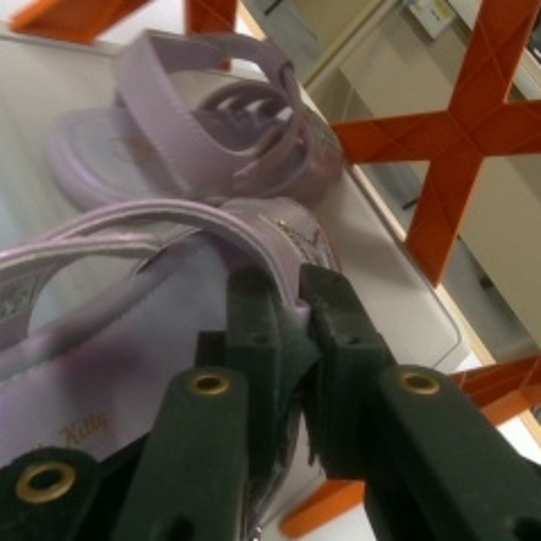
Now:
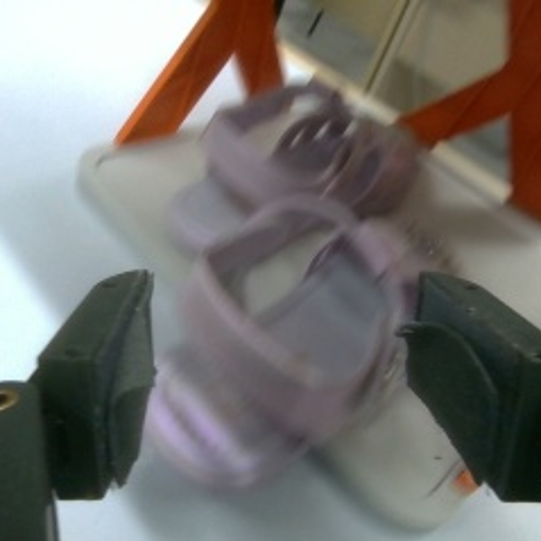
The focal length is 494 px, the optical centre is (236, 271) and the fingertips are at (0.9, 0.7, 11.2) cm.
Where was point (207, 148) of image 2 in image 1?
[118, 70]
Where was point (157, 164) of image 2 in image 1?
[54, 68]
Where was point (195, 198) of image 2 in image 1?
[89, 126]
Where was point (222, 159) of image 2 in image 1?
[135, 94]
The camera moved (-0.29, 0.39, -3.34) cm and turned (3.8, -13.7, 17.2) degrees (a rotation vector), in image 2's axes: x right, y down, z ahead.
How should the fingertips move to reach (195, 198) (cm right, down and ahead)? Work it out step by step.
Same point in image 1: (89, 126)
Lens distortion: small, but the parallax is too slight for a reliable depth
Estimated depth ≈ 24.4 cm
Right of the camera = (x − centre x) × depth / focal length = (195 − 236) × 24.4 / 494 = -2.0 cm
Down from the camera = (y − centre y) × depth / focal length = (198 − 271) × 24.4 / 494 = -3.6 cm
From the fingertips = (right, down, depth) − fingertips = (-2.0, -3.6, 24.4) − (0.9, 0.7, 11.2) = (-2.9, -4.3, 13.2) cm
Between the fingers? no
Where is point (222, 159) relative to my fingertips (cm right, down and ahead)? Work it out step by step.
Same point in image 1: (135, 94)
Lens distortion: small
With the camera's turn undone = (135, 94) rotated by (-3.8, 13.7, -17.2) degrees = (213, 153)
Shift in x = 213 − 222 = -9 px, too small to triangulate
Estimated depth ≈ 21.2 cm
Right of the camera = (x − centre x) × depth / focal length = (222 − 236) × 21.2 / 494 = -0.6 cm
Down from the camera = (y − centre y) × depth / focal length = (159 − 271) × 21.2 / 494 = -4.8 cm
From the fingertips = (right, down, depth) − fingertips = (-0.6, -4.8, 21.2) − (0.9, 0.7, 11.2) = (-1.5, -5.5, 10.0) cm
Between the fingers? no
